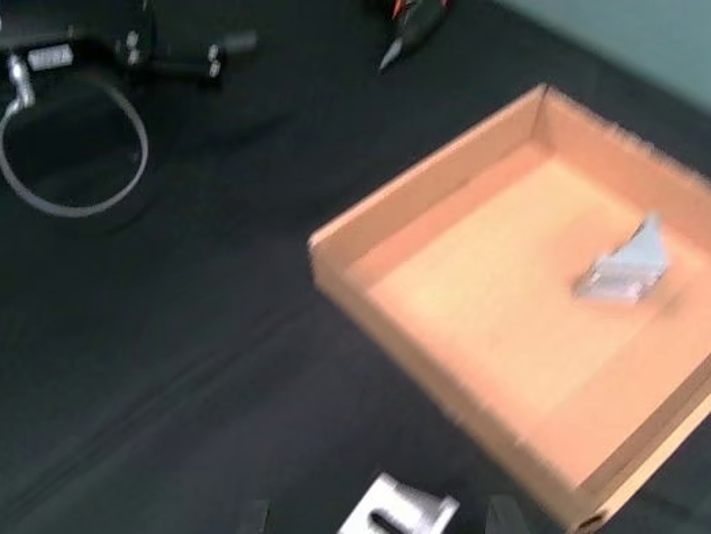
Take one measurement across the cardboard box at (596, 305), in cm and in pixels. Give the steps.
Real size ≈ 20.2 cm
Endpoints: (439, 150), (706, 413)
Apparent size = √((706 - 439)² + (413 - 150)²) = 375 px
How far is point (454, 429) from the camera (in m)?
0.28
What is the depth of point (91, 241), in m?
0.35
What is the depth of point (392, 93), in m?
0.42
